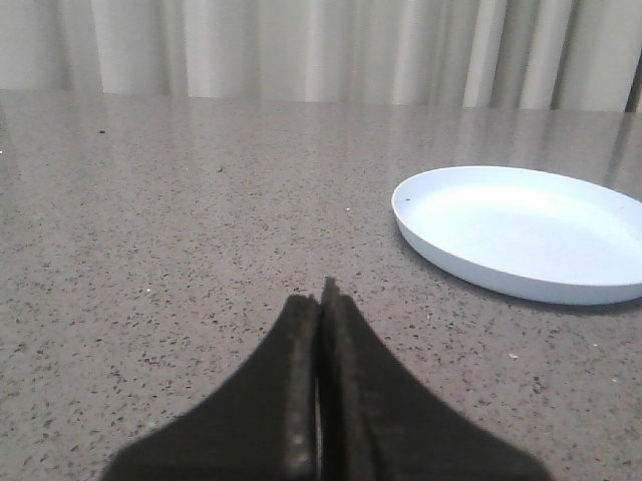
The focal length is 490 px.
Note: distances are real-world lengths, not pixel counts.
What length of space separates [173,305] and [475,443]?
8.62 inches

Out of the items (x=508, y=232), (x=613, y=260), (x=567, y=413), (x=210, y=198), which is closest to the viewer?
(x=567, y=413)

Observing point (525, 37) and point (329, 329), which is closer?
point (329, 329)

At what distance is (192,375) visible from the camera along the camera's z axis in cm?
21.3

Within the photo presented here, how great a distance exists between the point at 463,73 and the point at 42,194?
1.925ft

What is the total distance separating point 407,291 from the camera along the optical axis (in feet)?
0.916

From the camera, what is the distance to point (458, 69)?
73.3cm

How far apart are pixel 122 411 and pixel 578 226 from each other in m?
0.326

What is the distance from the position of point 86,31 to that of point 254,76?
241 mm

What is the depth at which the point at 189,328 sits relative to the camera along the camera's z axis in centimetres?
24.2

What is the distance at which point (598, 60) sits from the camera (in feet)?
2.381

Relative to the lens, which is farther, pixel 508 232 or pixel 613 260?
pixel 508 232

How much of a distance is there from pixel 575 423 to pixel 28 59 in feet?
2.642

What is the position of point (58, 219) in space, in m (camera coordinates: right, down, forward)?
(-0.183, 0.001, 0.344)

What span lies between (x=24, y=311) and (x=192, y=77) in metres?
0.541

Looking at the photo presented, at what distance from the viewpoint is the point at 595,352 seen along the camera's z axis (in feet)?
0.783

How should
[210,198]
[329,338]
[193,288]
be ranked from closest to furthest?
1. [329,338]
2. [193,288]
3. [210,198]

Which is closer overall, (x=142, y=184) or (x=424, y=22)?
(x=142, y=184)

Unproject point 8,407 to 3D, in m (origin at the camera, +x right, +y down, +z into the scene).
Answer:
(-0.123, 0.074, 0.194)

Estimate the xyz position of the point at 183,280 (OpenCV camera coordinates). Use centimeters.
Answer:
(-7.9, 3.5, 28.1)

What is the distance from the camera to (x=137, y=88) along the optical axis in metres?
0.736

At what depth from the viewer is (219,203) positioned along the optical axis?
380 mm

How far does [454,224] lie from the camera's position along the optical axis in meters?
0.363
